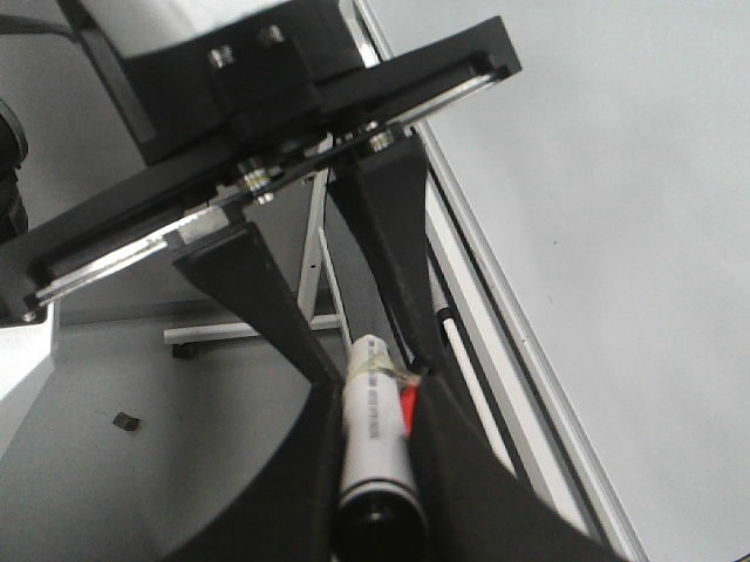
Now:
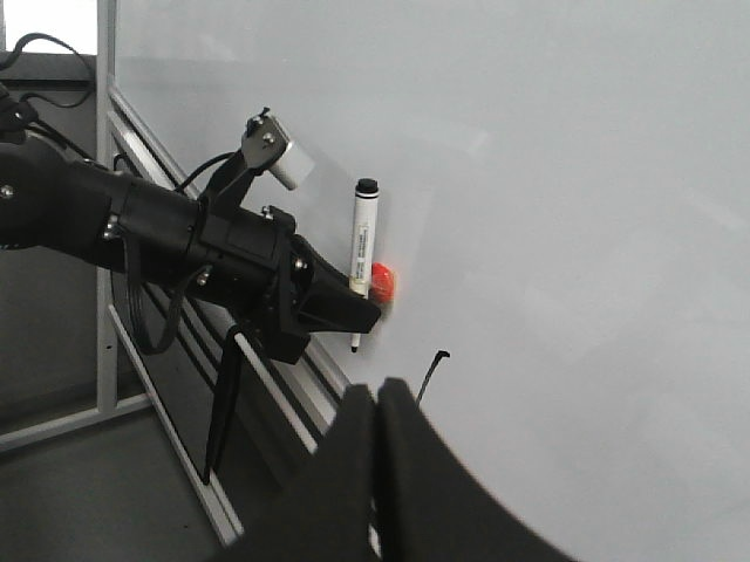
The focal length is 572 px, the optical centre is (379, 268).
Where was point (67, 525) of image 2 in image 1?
[253, 422]
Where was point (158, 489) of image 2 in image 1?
hidden
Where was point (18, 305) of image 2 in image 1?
hidden
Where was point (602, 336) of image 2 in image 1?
out of view
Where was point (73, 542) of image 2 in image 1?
[255, 440]
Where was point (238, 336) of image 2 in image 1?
[450, 320]
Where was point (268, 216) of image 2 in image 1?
moved
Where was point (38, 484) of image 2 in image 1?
[234, 376]
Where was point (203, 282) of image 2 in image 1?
moved
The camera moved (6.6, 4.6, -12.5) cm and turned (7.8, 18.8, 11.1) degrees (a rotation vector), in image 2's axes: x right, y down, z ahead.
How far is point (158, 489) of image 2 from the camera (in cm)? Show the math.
Match in image 1: hidden, so can't triangulate
Depth ~ 118.8 cm
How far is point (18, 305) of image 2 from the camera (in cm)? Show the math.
Match in image 1: hidden, so can't triangulate
Depth ~ 100.3 cm
